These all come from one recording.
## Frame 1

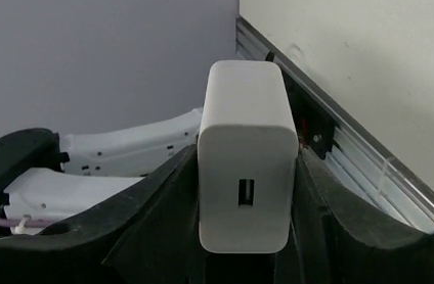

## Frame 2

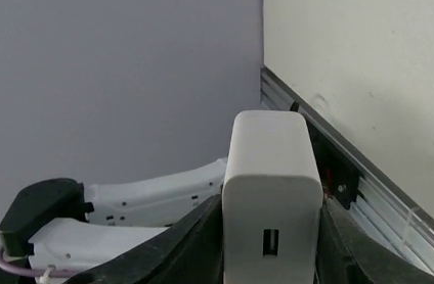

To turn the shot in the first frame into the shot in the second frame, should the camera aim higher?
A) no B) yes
B) yes

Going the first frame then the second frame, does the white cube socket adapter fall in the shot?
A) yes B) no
A) yes

